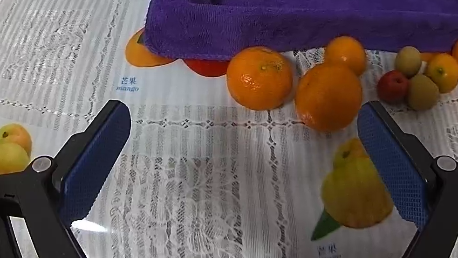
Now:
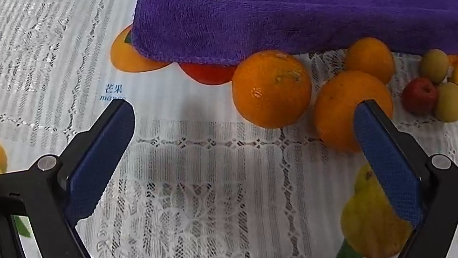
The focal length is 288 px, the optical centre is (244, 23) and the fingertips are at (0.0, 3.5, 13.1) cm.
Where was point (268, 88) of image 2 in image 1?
[255, 76]
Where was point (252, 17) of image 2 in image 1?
[243, 20]
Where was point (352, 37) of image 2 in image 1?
[330, 36]
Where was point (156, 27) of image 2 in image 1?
[164, 29]
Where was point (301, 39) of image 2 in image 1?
[285, 38]
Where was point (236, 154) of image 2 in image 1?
[230, 133]
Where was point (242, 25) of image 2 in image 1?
[234, 27]
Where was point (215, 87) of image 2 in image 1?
[214, 78]
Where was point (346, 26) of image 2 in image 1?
[325, 27]
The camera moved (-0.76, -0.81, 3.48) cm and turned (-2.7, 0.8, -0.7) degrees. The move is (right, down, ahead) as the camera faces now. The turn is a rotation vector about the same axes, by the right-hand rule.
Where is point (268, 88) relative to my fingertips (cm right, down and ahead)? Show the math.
In image 1: (255, 76)
Lens distortion: small
With the camera's turn undone = (255, 76) rotated by (2.7, -0.8, 0.7) degrees = (250, 62)
Shift in y = 62 − 88 = -26 px
Pixels from centre = 62 − 23 = 39 px
Depth = (focal length × move down − pixels from centre × move ahead) ÷ shift = (288 × (-0.81) − 39 × 3.48) ÷ (-26) = (-233.28 − 135.72) ÷ (-26) = -369 ÷ (-26) = 14.2 cm
Right of the camera = (x − centre x) × depth ÷ focal length = (268 − 244) × 14.2 ÷ 288 = 1.2 cm
Down from the camera = (y − centre y) × depth ÷ focal length = (88 − 23) × 14.2 ÷ 288 = 3.2 cm
From the fingertips = (right, down, depth) − fingertips = (1.2, 3.2, 14.2) − (0.0, 3.5, 13.1) = (1.2, -0.3, 1.1) cm
Is that point where the fingertips would close? maybe
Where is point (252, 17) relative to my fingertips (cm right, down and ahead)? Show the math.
In image 1: (243, 20)
Lens distortion: small
With the camera's turn undone = (243, 20) rotated by (2.7, -0.8, 0.7) degrees = (239, 6)
Shift in x = 239 − 252 = -13 px
Pixels from centre = 239 − 244 = -5 px
Depth = (focal length × move right − pixels from centre × move ahead) ÷ shift = (288 × (-0.76) − (-5) × 3.48) ÷ (-13) = (-218.88 − (-17.4)) ÷ (-13) = -201.48 ÷ (-13) = 15.5 cm
Right of the camera = (x − centre x) × depth ÷ focal length = (252 − 244) × 15.5 ÷ 288 = 0.4 cm
Down from the camera = (y − centre y) × depth ÷ focal length = (17 − 23) × 15.5 ÷ 288 = -0.3 cm
From the fingertips = (right, down, depth) − fingertips = (0.4, -0.3, 15.5) − (0.0, 3.5, 13.1) = (0.4, -3.8, 2.4) cm
Is that point where the fingertips would close? no
